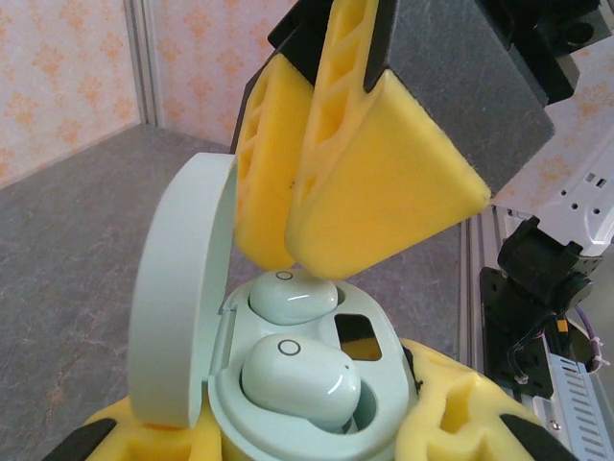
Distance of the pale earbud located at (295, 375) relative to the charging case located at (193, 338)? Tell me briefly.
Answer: Best guess: 1.9 centimeters.
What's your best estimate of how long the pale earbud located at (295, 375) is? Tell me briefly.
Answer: close to 2.0 centimeters
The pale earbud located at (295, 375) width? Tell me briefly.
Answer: Probably around 1.3 centimeters.
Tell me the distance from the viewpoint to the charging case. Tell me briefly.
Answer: Depth: 5.2 centimeters.
